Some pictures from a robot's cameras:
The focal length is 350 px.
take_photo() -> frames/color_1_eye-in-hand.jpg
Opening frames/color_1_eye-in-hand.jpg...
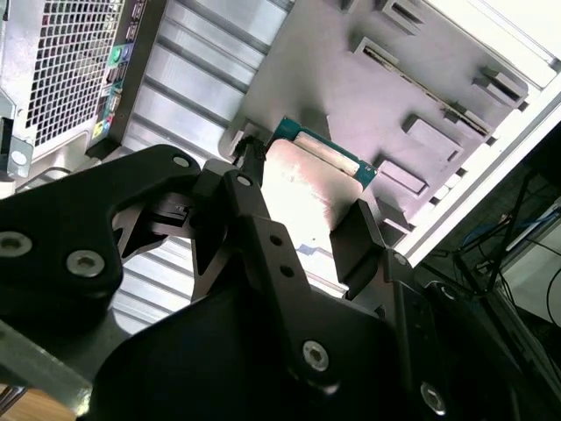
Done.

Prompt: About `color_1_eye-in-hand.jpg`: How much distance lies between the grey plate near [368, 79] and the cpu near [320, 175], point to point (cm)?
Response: About 20.7 cm

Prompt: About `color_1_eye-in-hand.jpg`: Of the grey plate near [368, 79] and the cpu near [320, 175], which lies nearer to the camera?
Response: The cpu

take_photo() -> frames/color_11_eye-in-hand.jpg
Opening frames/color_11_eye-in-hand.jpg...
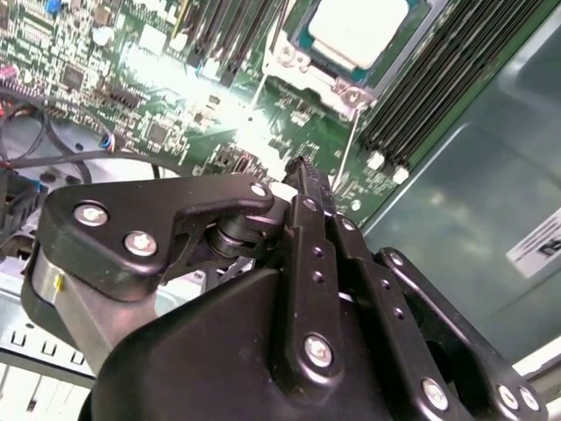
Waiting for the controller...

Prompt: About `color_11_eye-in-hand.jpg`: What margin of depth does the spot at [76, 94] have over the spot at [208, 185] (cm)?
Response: About 11.2 cm

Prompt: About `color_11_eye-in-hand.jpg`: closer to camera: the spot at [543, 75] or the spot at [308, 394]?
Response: The spot at [308, 394]

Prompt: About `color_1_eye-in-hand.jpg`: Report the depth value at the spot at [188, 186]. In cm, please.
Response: About 10.6 cm

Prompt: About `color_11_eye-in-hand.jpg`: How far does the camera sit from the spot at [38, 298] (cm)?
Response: About 7.8 cm

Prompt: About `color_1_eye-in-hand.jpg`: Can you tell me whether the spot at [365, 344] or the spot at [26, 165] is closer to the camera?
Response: The spot at [365, 344]

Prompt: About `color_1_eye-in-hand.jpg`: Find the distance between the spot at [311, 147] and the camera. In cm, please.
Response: About 13.9 cm

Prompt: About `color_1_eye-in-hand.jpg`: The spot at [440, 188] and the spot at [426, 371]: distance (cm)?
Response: About 33.1 cm

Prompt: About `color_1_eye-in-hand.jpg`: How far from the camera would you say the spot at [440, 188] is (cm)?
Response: About 36.9 cm

